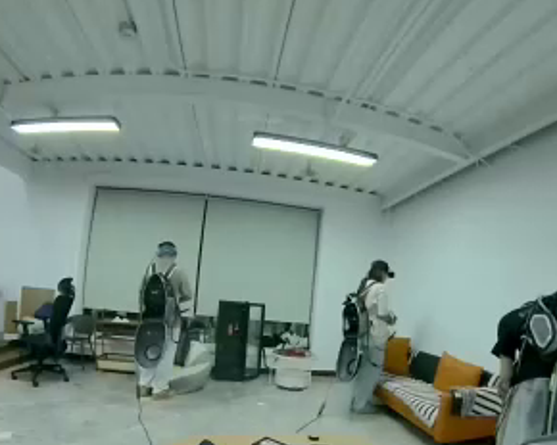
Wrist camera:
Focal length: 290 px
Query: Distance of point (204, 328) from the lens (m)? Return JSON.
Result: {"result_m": 3.98}
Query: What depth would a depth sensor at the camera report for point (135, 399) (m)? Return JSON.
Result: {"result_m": 2.30}
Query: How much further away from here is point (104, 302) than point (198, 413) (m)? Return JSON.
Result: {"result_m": 1.59}
